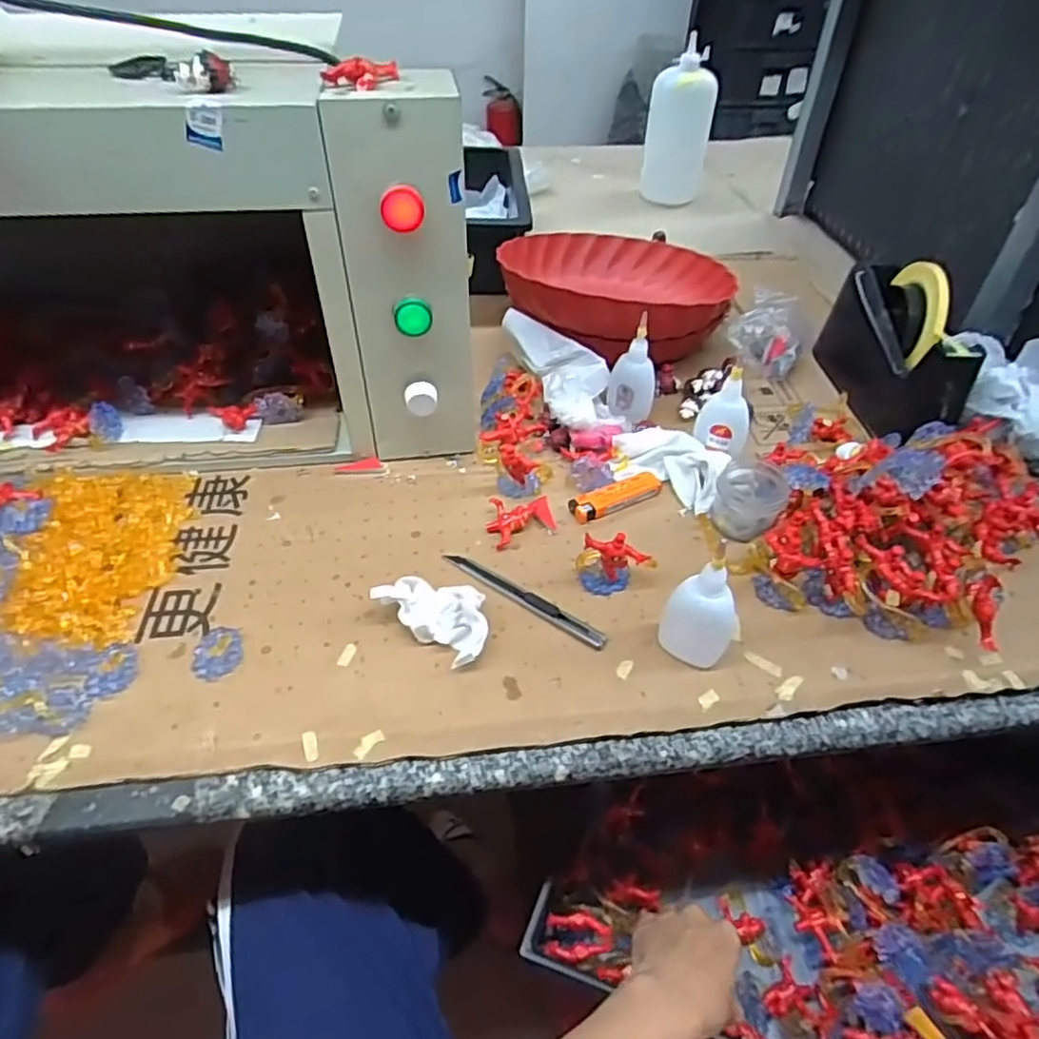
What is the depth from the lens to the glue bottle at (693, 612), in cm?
41.3
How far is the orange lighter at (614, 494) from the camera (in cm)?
54.4
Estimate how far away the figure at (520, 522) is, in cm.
52.5
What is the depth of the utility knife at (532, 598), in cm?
47.1
